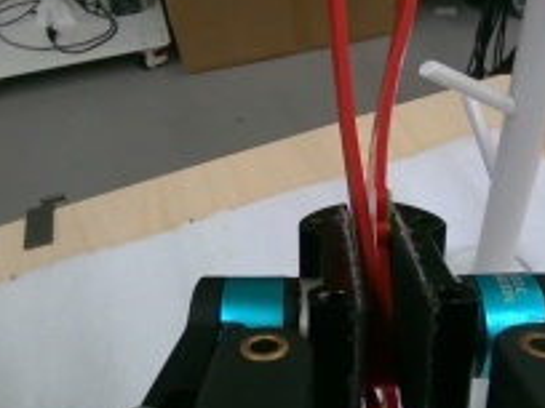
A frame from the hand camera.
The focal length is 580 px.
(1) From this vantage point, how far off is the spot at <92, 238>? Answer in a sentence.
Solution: The spot at <92, 238> sits about 44.1 centimeters away.
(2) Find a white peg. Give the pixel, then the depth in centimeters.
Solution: <468, 92>, 23.0 centimeters
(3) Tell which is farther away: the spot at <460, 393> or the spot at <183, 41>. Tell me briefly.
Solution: Looks like the spot at <183, 41>.
